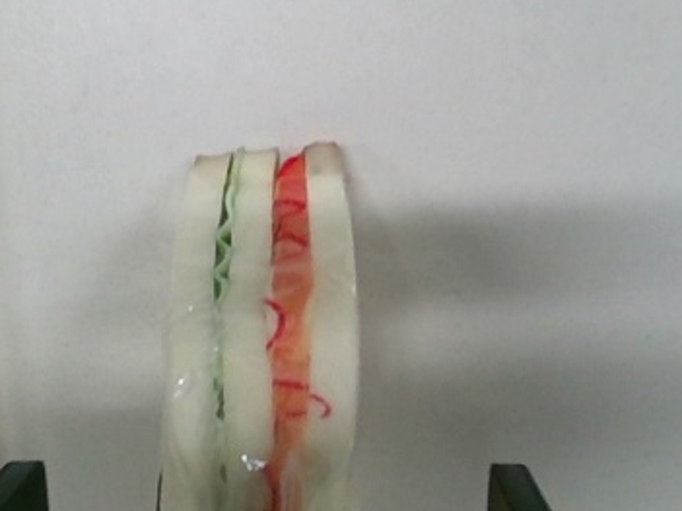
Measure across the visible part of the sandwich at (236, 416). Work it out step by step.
Real span ≈ 4.4 cm
Edges: (163, 415), (356, 418)
Span in the image = √((356 − 163)² + (418 − 415)²) = 193 px
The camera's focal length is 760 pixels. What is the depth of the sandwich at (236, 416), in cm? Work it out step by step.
Distance from the camera = focal length × real span / span in the image = 760 × 4.4 / 193 = 17.3 cm
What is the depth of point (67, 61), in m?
0.231
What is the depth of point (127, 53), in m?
0.231
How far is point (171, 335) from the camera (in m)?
0.186
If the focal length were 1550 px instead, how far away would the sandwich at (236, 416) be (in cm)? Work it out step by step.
Distance from the camera = focal length × real span / span in the image = 1550 × 4.4 / 193 = 35.3 cm
